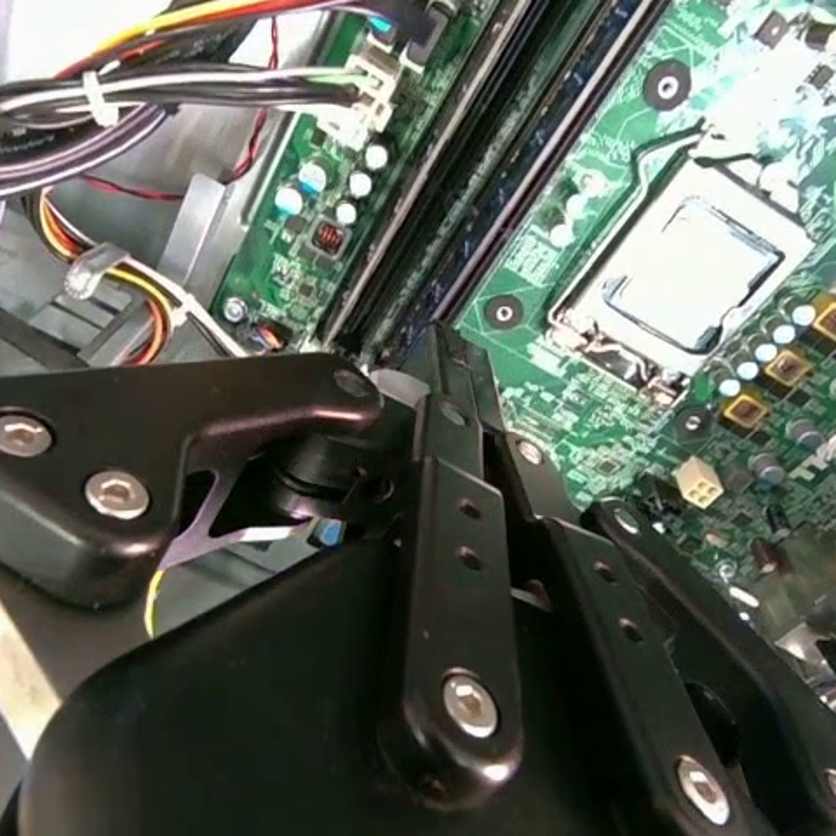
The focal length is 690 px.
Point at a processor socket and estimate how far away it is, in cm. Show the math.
Position in the image: (701, 251)
Edge pixels: (615, 373), (747, 186)
Apparent size = sqrt((747 - 615)^2 + (373 - 186)^2) = 229 px
Real size ≈ 6.5 cm
Depth = focal length * real size / apparent size = 690 * 6.5 / 229 = 19.6 cm
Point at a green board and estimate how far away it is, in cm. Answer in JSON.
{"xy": [608, 436], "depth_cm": 23.6}
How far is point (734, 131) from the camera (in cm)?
18.0
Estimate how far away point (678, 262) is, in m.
0.20
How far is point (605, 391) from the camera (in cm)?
22.6
